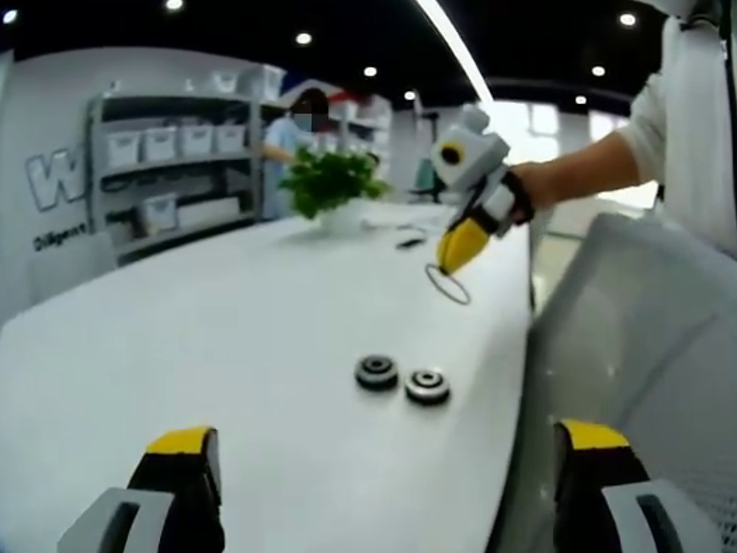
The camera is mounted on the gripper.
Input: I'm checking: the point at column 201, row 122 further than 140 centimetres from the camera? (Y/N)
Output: Y
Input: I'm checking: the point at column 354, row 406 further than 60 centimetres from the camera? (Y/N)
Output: N
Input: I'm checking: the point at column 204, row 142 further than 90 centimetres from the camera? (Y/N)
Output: Y
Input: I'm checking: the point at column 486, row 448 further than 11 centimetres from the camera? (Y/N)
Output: Y
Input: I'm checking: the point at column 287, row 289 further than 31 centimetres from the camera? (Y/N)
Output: Y
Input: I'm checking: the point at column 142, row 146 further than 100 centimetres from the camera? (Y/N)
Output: Y
